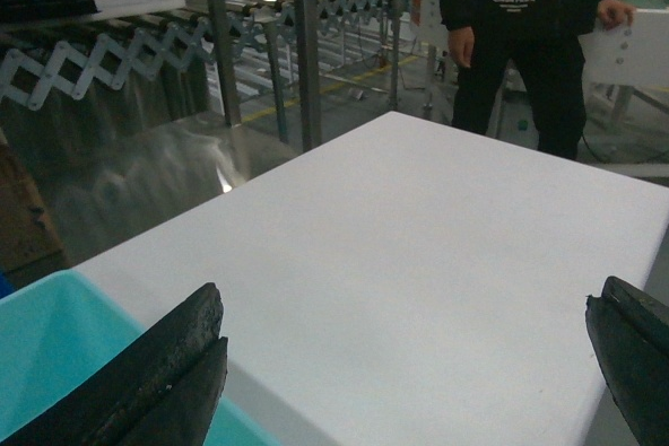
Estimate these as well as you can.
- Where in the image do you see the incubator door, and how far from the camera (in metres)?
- I'd need a view that shows the incubator door, and this one doesn't.
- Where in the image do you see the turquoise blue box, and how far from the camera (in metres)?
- x=51, y=351, 0.335 metres
